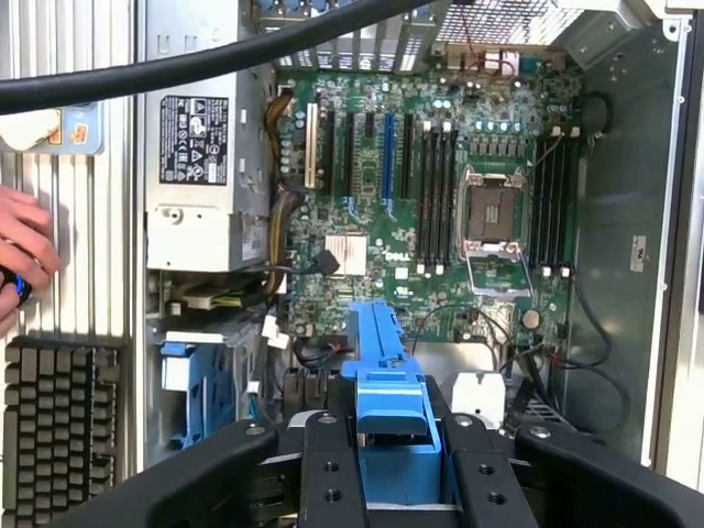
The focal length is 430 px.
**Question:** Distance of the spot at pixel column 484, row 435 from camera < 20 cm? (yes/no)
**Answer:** yes

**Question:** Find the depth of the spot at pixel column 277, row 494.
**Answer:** Its depth is about 9.8 cm.

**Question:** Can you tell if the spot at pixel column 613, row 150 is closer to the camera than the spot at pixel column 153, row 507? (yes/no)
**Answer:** no

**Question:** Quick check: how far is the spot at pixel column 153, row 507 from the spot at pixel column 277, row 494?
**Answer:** Roughly 3.2 cm in a straight line.

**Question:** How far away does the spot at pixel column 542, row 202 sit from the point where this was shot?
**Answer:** 46.9 cm.

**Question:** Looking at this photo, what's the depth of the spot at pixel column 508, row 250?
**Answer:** The depth is 47.1 cm.

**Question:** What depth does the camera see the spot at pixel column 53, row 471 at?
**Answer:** The spot at pixel column 53, row 471 sits about 48.1 cm away.

